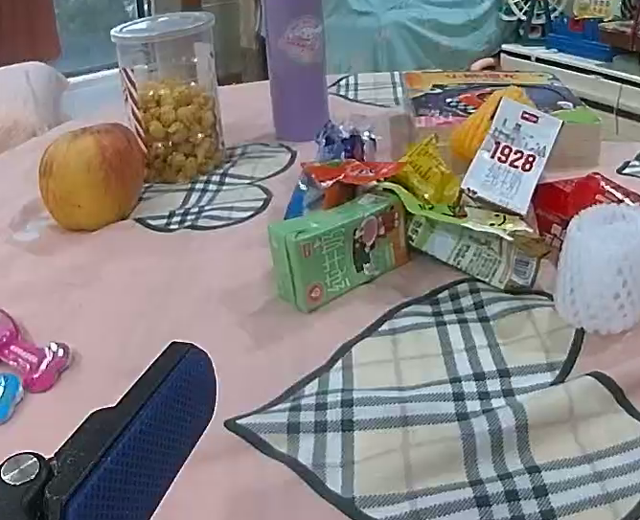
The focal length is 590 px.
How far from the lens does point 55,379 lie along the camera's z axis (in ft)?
0.98

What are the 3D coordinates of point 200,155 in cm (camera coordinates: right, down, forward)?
(-11.5, -9.5, 55.0)

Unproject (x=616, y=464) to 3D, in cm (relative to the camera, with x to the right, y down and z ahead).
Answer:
(11.8, 9.0, 21.5)

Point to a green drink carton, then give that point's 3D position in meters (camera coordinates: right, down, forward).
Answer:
(340,249), at (0.012, -0.006, 0.348)

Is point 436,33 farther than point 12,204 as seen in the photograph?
Yes

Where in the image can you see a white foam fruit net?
(609, 267)

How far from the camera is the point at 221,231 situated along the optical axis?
441 mm

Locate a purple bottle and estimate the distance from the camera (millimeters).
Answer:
(293, 49), 573 millimeters

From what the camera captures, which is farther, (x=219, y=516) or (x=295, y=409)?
(x=295, y=409)

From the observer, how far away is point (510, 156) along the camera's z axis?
371mm

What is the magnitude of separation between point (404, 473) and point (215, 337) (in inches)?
5.58

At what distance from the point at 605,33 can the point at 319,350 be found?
167.6cm

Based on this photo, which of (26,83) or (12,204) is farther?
(26,83)

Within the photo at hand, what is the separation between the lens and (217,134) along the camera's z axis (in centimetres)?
55.9

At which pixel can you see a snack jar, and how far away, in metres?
(169, 96), 0.526 metres

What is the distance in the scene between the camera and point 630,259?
0.28 meters

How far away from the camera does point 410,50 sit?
1.92 m

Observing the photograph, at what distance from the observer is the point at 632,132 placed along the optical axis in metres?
1.55

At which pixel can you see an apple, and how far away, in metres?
(91, 176), 0.436 metres

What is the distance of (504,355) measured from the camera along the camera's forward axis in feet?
0.96

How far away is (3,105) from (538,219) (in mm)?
1507

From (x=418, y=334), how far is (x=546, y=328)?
0.230 feet
